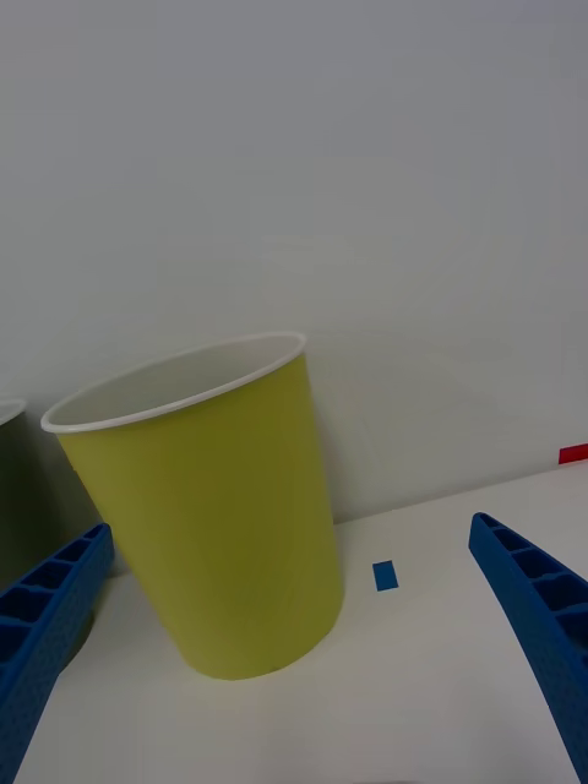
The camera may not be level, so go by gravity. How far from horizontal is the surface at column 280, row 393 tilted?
~81 degrees
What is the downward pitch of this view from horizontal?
~16 degrees
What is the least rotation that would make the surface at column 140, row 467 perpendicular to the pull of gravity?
~81 degrees
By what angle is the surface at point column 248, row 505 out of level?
~83 degrees
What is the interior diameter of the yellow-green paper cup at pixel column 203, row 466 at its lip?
~18.7 centimeters
